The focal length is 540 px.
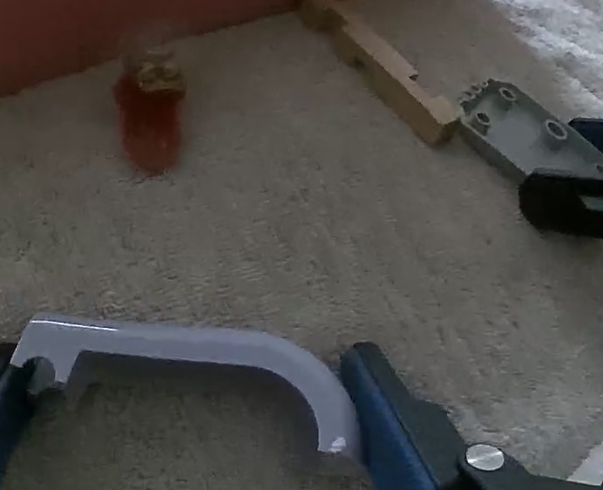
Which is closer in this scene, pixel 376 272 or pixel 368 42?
pixel 376 272

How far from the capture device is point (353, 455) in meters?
0.096

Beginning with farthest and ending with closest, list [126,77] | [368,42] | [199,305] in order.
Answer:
[368,42] → [126,77] → [199,305]

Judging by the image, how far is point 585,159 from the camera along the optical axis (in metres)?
0.179

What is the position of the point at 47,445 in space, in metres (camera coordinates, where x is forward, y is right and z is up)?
(0.101, -0.053, -0.045)

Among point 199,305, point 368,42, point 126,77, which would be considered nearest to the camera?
point 199,305

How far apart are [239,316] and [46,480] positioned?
0.059 meters

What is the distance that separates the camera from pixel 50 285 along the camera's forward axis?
12.1 centimetres

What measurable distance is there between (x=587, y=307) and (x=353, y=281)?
7.8 centimetres

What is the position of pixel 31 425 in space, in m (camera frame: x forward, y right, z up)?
(0.103, -0.057, -0.041)

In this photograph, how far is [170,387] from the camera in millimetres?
115

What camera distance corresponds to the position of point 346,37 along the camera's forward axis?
182 mm

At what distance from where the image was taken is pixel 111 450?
104 mm

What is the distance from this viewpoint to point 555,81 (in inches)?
8.25

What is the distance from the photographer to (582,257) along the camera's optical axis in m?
0.159

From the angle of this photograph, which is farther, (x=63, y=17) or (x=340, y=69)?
(x=340, y=69)

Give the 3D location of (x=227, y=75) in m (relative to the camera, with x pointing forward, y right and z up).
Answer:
(0.171, -0.023, 0.056)

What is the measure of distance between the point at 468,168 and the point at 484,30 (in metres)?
0.091

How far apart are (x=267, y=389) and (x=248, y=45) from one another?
12.0 cm

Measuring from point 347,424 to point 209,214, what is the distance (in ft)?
0.224

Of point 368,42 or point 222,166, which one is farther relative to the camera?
point 368,42

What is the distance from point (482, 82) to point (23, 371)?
0.184 meters

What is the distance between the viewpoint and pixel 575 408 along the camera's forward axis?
0.428 ft
